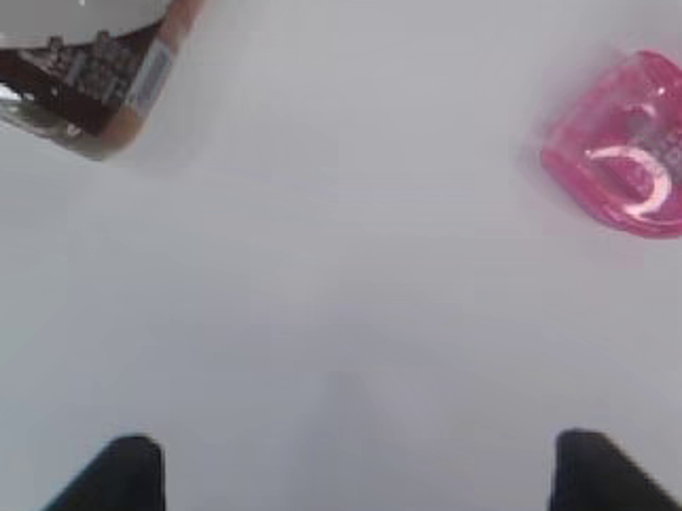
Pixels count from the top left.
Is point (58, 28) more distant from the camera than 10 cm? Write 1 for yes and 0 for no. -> 1
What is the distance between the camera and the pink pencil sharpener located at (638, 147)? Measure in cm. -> I'd estimate 24.1 cm.
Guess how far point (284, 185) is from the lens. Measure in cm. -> Its depth is about 24.9 cm.
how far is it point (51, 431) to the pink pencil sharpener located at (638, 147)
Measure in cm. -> Somewhere around 15.4 cm.
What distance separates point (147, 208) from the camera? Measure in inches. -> Estimated at 9.7 in.
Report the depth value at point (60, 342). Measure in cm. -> 24.9 cm from the camera.
